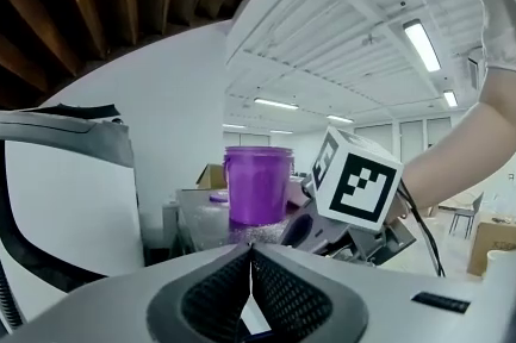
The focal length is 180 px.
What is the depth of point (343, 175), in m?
0.138
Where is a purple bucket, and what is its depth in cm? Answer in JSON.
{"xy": [256, 184], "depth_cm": 36.5}
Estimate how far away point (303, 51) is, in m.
2.506
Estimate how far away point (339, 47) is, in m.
2.248
